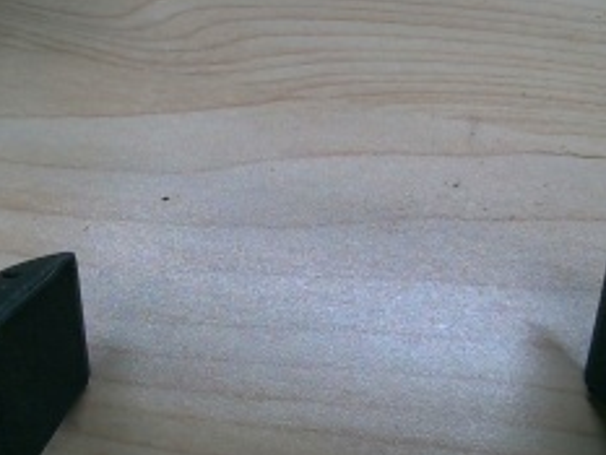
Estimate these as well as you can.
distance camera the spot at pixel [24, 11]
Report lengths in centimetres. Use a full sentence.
The picture puts the spot at pixel [24, 11] at a depth of 18.9 cm.
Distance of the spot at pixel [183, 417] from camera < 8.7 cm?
no
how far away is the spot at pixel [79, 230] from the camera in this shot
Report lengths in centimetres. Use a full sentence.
In this image, the depth of the spot at pixel [79, 230] is roughly 14.8 cm.
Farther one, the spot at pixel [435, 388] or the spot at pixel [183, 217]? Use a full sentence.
Of the two, the spot at pixel [435, 388] and the spot at pixel [183, 217], the farther is the spot at pixel [183, 217].
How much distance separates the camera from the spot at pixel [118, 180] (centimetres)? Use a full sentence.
From the lens, the spot at pixel [118, 180] is about 15.5 cm away.
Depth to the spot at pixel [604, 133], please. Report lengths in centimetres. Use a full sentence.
From the viewpoint of this photo, the spot at pixel [604, 133] is 15.7 cm away.
